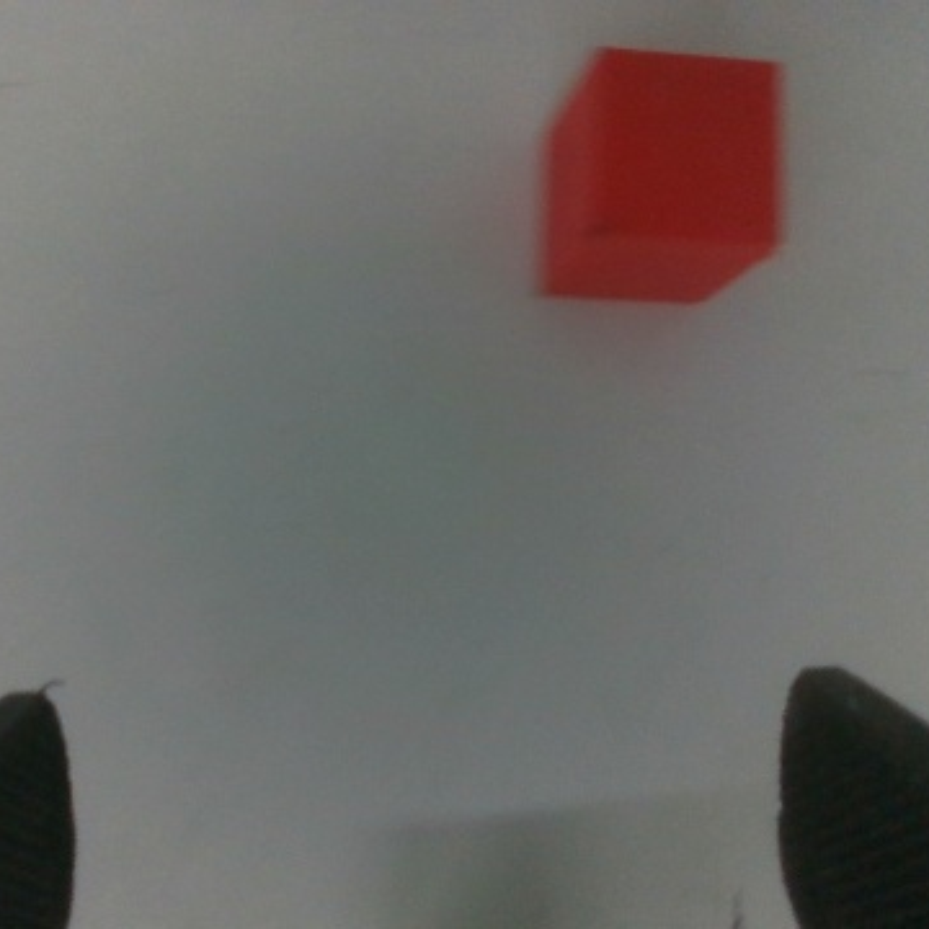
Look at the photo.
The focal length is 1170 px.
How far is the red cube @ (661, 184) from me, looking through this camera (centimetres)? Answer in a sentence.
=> The range from the camera to the red cube @ (661, 184) is 29.1 centimeters.
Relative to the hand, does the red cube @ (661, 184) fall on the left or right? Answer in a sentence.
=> For alignment with the red cube @ (661, 184), the direction of travel is right.
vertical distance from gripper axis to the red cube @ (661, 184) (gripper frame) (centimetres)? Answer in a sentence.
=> Aligning the fingers with the red cube @ (661, 184), as seen in the wrist camera, takes a vertical move of 3.3 centimeters up.
